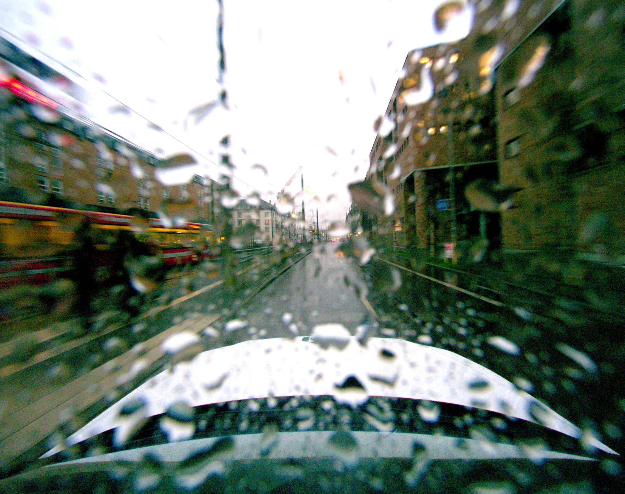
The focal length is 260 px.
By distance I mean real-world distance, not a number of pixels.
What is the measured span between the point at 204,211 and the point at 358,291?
71.0 meters

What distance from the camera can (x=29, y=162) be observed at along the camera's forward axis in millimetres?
2584

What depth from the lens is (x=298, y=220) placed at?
19931 millimetres

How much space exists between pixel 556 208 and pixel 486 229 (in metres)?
9.74

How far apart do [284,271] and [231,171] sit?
20.2 feet

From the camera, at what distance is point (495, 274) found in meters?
10.6

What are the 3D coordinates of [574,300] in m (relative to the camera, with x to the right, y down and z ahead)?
(6.40, 1.28, 6.18)

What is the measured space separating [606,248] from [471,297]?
9.98m

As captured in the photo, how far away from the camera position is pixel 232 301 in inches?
271

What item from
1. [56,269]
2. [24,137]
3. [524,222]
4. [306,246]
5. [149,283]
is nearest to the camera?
[24,137]

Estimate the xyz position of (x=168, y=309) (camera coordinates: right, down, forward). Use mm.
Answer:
(-3327, 1403, 6106)

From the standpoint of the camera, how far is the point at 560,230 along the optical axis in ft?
47.6

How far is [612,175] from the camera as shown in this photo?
10.8m

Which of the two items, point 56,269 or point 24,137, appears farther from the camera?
point 56,269

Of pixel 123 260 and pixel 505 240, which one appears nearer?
pixel 123 260

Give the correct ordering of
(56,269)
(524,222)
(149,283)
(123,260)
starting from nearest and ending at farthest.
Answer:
1. (123,260)
2. (149,283)
3. (56,269)
4. (524,222)

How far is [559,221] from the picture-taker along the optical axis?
14477 millimetres

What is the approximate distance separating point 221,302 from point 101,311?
8.44 feet

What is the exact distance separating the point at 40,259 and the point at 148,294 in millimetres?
7009

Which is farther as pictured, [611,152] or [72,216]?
[611,152]

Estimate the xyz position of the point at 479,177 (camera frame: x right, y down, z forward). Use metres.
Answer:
(17.30, -7.12, 25.98)

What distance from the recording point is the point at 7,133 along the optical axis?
258 cm

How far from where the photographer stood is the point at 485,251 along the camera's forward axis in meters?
19.8
